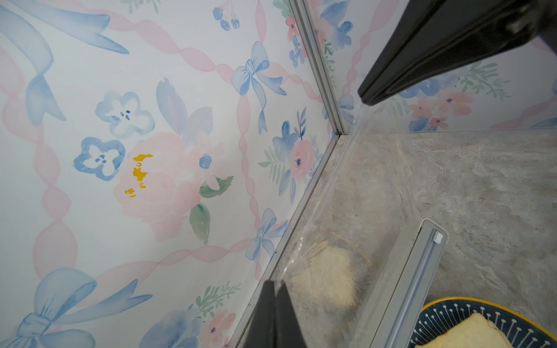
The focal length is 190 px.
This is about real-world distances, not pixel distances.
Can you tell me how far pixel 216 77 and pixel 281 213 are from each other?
0.393m

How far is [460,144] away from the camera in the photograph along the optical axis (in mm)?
515

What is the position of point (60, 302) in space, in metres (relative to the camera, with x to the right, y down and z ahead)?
(-0.306, 0.167, 0.277)

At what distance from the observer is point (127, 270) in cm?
33.3

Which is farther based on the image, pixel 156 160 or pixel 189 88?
pixel 189 88

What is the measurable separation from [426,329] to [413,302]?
0.392 ft

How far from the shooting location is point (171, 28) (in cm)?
35.0

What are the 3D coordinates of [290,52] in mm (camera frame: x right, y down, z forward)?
(48, -345, 579)

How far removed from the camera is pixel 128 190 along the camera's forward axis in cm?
32.5

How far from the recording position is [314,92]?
2.230ft

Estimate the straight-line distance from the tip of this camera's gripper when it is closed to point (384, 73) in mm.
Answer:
127

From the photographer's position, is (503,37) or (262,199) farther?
(262,199)

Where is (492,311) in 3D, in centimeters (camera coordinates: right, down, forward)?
(34.1, 19.8, 30.4)

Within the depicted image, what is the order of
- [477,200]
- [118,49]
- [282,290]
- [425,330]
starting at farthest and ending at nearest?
[477,200], [425,330], [118,49], [282,290]

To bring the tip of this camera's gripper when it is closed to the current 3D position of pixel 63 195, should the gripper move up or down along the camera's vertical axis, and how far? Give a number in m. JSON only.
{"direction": "up", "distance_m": 0.027}

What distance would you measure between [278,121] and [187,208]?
330 mm

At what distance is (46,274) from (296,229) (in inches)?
19.96

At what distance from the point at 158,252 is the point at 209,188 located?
146 mm

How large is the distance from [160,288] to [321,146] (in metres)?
0.621

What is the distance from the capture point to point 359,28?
0.534 meters

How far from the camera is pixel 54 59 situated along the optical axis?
25.5 cm

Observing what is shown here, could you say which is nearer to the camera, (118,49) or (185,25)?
(118,49)

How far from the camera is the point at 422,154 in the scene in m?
0.550

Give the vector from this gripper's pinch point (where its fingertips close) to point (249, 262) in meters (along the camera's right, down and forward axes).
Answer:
(-0.069, 0.168, 0.438)

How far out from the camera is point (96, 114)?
289 mm

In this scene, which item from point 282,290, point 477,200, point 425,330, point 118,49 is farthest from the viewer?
point 477,200

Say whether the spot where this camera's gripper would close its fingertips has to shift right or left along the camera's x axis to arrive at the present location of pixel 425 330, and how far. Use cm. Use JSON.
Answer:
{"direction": "right", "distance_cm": 25.9}
